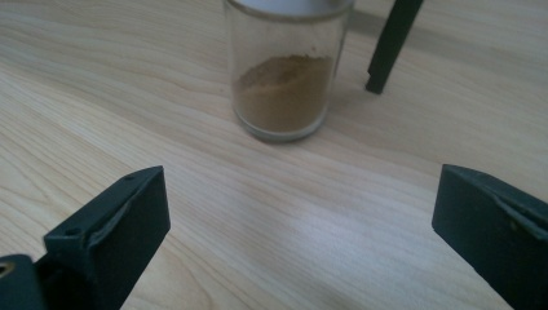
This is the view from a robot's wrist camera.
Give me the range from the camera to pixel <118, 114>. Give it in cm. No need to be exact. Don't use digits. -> twenty-one centimetres
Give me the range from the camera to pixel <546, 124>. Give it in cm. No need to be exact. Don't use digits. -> twenty-two centimetres
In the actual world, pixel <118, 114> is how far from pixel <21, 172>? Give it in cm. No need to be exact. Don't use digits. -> seven centimetres
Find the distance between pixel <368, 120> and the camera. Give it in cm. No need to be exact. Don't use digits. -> twenty-one centimetres
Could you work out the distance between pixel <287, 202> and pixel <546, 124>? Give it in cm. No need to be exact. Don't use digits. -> twenty-two centimetres
